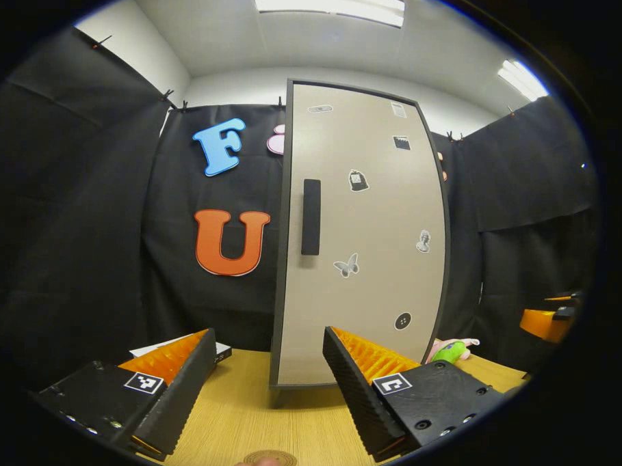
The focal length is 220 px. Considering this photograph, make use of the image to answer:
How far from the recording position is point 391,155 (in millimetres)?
430

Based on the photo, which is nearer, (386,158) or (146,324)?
(386,158)

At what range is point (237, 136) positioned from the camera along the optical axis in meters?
0.903

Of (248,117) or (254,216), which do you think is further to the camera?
(248,117)

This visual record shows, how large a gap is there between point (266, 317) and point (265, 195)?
0.536 m

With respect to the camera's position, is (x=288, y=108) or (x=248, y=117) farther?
(x=248, y=117)

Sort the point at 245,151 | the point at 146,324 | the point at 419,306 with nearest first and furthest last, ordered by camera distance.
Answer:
the point at 419,306 < the point at 146,324 < the point at 245,151

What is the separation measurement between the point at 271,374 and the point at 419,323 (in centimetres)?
32.4

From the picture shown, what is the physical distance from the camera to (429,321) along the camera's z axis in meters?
0.391

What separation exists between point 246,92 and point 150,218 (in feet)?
4.866

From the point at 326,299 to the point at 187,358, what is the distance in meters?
0.300

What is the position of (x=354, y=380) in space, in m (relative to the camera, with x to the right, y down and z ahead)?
(0.026, 0.083, 0.085)

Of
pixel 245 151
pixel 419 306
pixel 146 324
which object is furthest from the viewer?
pixel 245 151

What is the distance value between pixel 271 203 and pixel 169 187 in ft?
1.493

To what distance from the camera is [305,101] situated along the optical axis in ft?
1.387

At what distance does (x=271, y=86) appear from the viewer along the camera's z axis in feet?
4.828

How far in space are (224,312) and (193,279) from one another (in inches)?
7.41

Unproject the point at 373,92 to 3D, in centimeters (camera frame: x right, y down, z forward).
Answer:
(19.3, -43.3, 46.8)

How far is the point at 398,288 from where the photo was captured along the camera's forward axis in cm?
39.1

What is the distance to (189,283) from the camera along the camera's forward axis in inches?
28.45

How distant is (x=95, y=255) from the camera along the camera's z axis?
46.3 centimetres

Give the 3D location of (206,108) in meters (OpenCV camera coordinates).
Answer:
(-0.533, -0.781, 0.914)

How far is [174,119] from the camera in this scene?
83.7 centimetres
